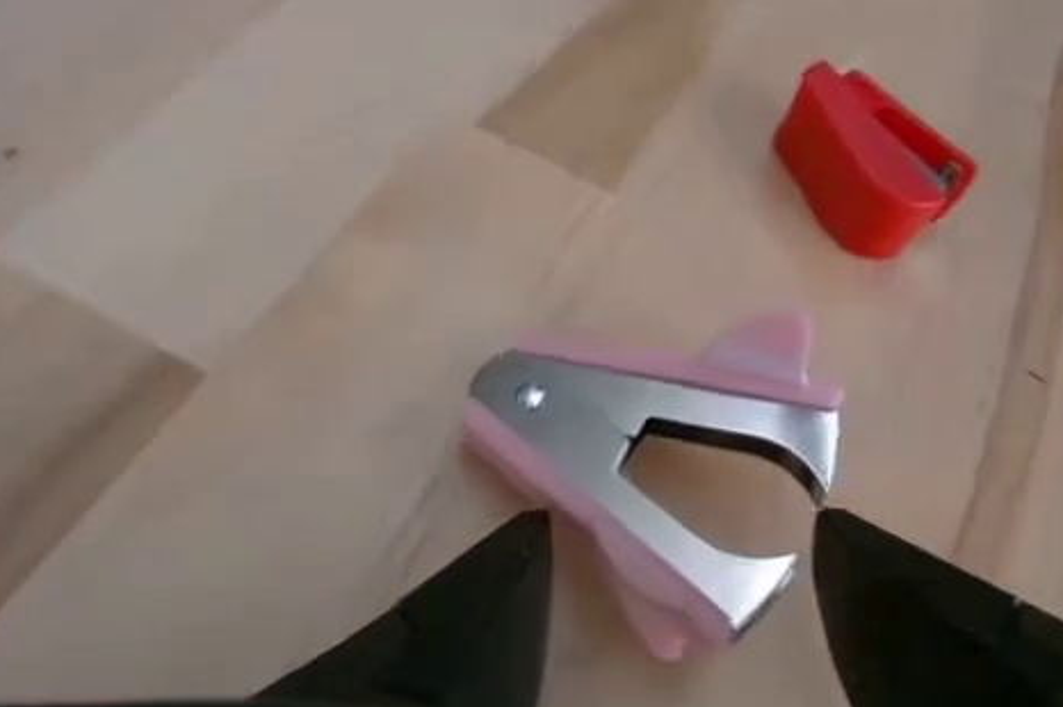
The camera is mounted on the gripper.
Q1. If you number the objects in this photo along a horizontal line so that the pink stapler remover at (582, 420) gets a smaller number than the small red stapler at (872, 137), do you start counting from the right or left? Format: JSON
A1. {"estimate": "left"}

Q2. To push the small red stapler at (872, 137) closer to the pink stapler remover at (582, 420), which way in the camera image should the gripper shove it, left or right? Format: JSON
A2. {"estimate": "left"}

